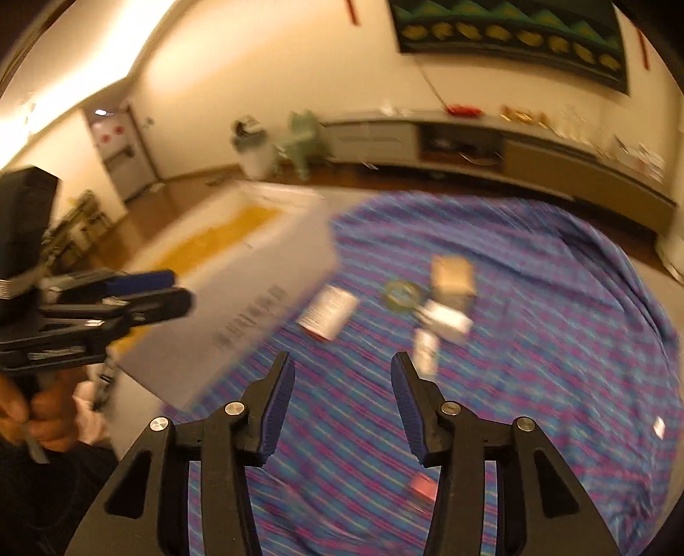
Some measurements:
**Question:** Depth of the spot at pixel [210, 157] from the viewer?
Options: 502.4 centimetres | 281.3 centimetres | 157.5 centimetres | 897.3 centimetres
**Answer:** 281.3 centimetres

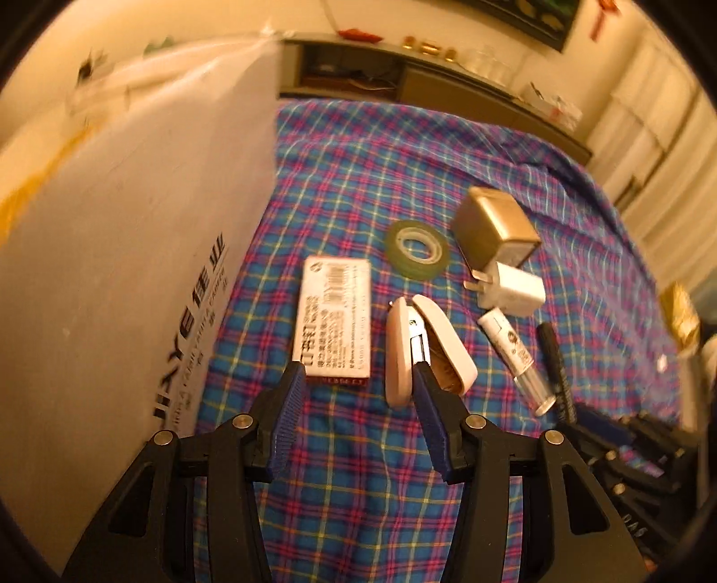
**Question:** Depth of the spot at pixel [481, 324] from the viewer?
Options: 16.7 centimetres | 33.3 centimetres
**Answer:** 16.7 centimetres

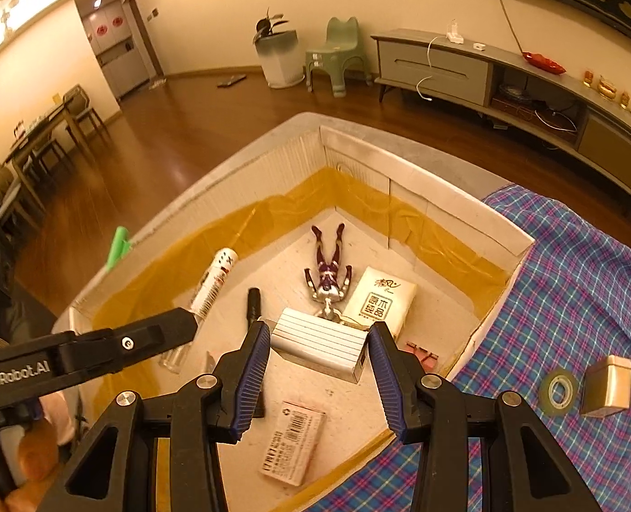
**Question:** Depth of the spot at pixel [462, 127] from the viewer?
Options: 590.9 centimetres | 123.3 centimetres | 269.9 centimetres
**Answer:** 123.3 centimetres

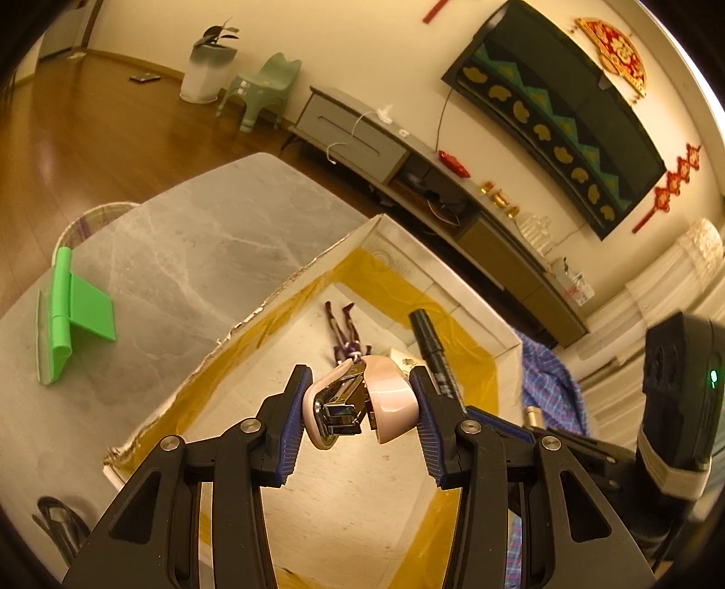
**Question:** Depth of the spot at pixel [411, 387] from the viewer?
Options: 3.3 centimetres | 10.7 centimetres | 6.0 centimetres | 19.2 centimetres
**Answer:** 10.7 centimetres

